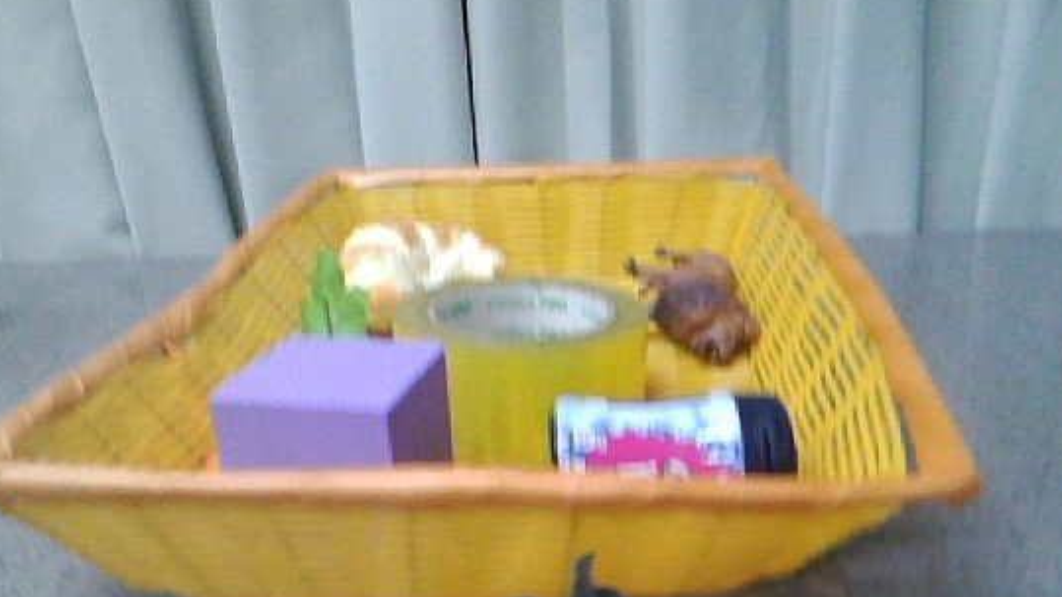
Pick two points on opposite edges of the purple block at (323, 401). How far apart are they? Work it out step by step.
Actual size ≈ 8.2 cm
Edge pixels: (211, 403), (450, 400)
Apparent size = √((450 − 211)² + (403 − 400)²) = 239 px
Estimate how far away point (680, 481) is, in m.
0.26
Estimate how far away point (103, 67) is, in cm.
72.4
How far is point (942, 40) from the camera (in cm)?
70.0
